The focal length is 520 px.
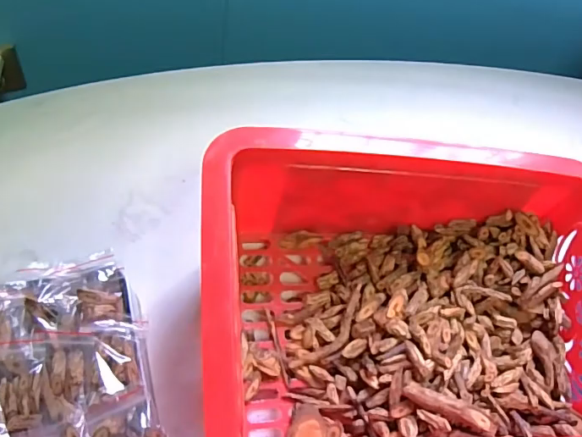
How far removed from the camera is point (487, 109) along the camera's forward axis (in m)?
0.545

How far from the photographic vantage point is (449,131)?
51.6 cm

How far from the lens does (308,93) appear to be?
509 mm

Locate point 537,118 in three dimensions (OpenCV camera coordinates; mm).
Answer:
(279, -129, 551)

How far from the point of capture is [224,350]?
0.868 ft

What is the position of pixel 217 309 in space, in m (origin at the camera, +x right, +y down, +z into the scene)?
(-0.040, 0.048, 0.275)

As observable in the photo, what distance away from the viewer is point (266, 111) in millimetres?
493

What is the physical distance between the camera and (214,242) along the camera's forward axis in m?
0.289

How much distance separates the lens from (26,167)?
0.449 metres

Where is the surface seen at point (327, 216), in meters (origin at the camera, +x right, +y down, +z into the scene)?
(0.028, -0.002, 0.399)

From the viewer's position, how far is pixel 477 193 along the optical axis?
0.374m

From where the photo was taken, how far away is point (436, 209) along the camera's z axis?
39.9cm
